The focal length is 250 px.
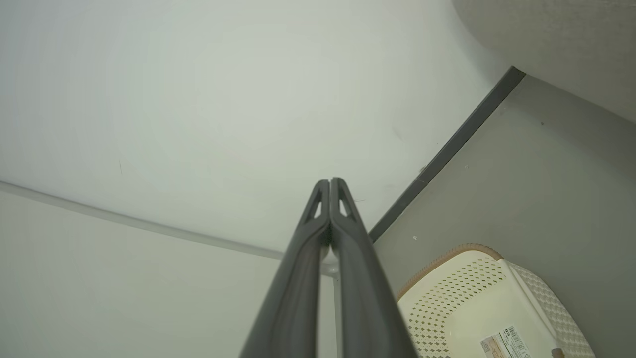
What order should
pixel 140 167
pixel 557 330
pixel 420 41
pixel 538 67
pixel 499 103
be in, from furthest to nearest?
pixel 140 167, pixel 499 103, pixel 420 41, pixel 538 67, pixel 557 330

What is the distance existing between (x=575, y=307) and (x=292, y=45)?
641mm

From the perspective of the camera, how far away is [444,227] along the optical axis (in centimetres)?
62.0

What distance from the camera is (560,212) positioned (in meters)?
0.404

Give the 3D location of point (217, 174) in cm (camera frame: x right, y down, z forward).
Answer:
(-27.5, -1.0, 68.7)

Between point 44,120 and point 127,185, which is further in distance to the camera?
point 127,185

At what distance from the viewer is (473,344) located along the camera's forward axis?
18.31 inches

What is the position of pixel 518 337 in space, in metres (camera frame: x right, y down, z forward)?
(0.337, 0.266, 0.397)

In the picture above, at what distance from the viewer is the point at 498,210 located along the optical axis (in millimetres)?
505

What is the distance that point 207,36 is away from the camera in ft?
1.543

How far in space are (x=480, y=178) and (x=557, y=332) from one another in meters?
0.363

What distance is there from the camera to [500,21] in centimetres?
30.1

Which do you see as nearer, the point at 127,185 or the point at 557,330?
the point at 557,330

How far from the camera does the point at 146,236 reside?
0.752 metres

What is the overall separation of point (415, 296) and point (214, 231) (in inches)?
25.38

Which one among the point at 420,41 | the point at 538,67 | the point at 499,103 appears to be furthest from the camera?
the point at 499,103

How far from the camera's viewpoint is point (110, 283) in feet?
2.072

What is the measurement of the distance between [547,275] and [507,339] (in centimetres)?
13.1

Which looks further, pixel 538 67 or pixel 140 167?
pixel 140 167

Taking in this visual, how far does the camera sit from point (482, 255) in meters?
0.383

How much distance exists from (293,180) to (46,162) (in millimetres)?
660

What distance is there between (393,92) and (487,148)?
0.842 ft

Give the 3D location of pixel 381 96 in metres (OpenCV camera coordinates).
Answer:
(0.145, -0.182, 0.556)
